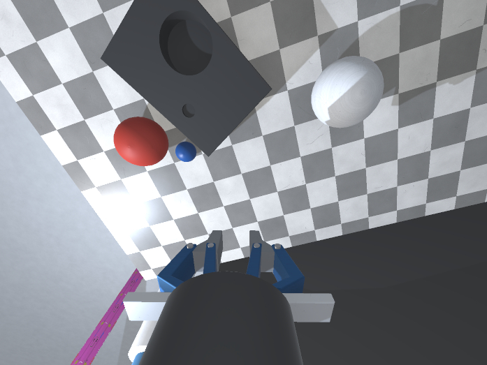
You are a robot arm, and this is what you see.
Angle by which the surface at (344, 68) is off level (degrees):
51 degrees
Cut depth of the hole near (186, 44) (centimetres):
2 centimetres
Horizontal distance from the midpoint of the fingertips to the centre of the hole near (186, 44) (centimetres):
16 centimetres
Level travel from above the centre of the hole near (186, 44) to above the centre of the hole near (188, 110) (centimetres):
5 centimetres
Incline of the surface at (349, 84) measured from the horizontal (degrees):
24 degrees
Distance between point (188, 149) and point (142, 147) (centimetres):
5 centimetres
